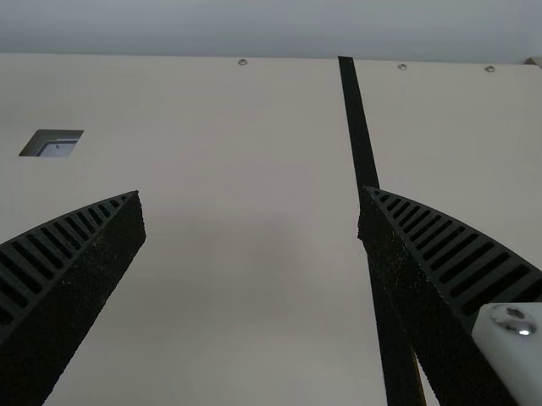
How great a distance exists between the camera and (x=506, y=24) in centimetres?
54.6

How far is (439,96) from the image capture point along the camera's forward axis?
0.482 metres

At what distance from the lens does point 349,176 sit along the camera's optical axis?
0.380 meters

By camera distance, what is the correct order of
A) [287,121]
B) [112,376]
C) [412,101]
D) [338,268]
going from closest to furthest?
[112,376], [338,268], [287,121], [412,101]

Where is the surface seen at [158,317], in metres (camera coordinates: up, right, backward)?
(-0.097, -0.095, -0.278)

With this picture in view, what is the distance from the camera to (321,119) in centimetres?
44.4

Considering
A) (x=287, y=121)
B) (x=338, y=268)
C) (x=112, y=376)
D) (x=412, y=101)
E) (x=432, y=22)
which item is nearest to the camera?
(x=112, y=376)

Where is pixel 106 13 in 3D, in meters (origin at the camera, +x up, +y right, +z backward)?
(0.313, -0.274, -0.545)

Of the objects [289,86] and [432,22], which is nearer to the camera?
[289,86]

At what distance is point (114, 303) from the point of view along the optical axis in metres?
0.286

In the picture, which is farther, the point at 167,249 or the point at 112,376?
the point at 167,249

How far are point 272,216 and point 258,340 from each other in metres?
0.124

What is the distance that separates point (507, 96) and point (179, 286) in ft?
1.710

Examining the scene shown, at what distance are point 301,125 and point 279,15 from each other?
0.234 meters

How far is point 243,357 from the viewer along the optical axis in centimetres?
25.9

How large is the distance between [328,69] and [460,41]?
25.1 cm

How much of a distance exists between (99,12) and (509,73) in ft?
2.202

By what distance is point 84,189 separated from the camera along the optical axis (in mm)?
367

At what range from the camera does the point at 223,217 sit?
34.3cm

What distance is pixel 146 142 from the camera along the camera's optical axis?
1.362ft

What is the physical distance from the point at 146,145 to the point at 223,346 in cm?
26.4

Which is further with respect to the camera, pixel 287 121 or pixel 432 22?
pixel 432 22

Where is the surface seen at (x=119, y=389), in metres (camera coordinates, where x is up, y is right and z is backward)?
(-0.139, -0.113, -0.245)
